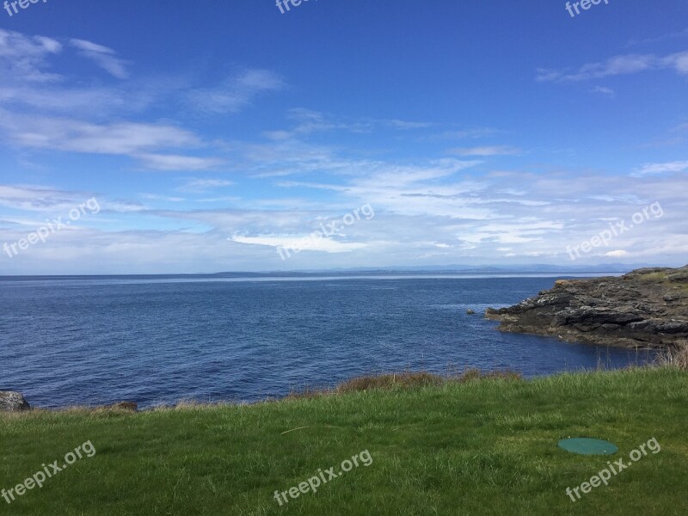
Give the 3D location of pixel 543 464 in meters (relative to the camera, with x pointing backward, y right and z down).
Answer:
(-7.70, 3.19, 3.32)

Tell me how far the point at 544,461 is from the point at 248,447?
17.2ft

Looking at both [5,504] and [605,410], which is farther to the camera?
[605,410]

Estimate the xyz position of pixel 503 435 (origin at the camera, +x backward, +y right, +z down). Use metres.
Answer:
(-9.30, 3.09, 3.44)

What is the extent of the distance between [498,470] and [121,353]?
44499 millimetres

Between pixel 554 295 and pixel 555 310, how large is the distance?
409 cm

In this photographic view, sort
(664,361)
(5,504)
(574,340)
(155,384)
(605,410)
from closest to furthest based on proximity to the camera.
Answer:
1. (5,504)
2. (605,410)
3. (664,361)
4. (155,384)
5. (574,340)

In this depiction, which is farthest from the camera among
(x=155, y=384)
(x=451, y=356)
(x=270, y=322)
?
(x=270, y=322)

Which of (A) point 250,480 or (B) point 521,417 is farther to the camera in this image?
(B) point 521,417

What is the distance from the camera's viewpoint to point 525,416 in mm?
10242

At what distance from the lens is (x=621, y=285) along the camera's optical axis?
227 feet

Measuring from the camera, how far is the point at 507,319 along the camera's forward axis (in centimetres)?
6581

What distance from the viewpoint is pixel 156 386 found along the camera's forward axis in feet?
107

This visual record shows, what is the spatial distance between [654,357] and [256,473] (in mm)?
43826

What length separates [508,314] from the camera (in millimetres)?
70188

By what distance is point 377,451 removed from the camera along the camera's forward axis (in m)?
8.73

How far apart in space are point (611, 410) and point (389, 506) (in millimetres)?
6392

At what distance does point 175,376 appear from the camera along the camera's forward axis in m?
35.6

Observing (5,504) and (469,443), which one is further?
(469,443)

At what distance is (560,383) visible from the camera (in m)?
13.8

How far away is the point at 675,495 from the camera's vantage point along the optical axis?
6.41 m

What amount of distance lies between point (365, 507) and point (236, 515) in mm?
1743

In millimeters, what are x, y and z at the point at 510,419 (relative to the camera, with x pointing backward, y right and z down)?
(-10070, 3491, 3383)
